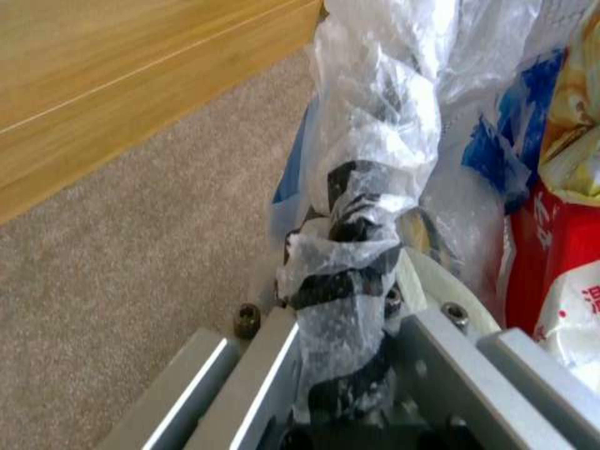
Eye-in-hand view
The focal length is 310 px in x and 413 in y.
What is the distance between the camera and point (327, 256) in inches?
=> 3.8 in
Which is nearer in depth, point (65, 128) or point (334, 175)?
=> Point (334, 175)
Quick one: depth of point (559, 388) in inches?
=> 2.8 in
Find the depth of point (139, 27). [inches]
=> 13.1 in
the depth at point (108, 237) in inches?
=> 13.9 in
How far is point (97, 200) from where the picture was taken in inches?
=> 14.4 in
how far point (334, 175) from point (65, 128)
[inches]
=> 13.7 in
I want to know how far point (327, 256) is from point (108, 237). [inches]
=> 13.6 in
